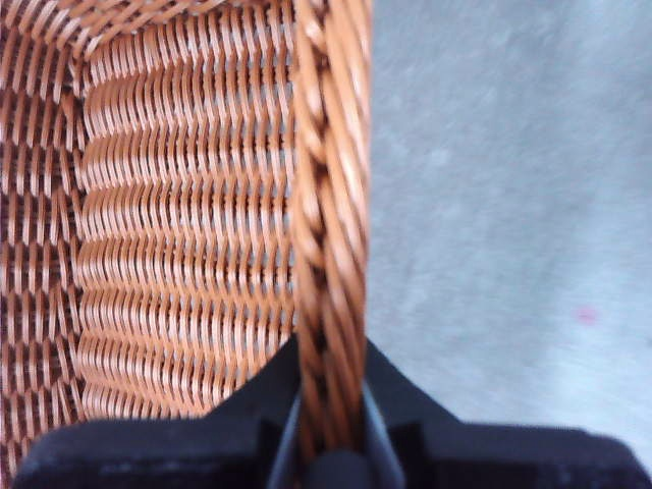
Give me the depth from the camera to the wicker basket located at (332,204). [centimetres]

About 9.1 centimetres

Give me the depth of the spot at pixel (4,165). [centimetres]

About 21.3 centimetres

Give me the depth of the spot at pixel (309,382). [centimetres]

About 9.1 centimetres

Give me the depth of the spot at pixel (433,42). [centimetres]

About 29.0 centimetres

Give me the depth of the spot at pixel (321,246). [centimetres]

About 9.3 centimetres

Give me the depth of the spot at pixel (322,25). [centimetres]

About 9.3 centimetres

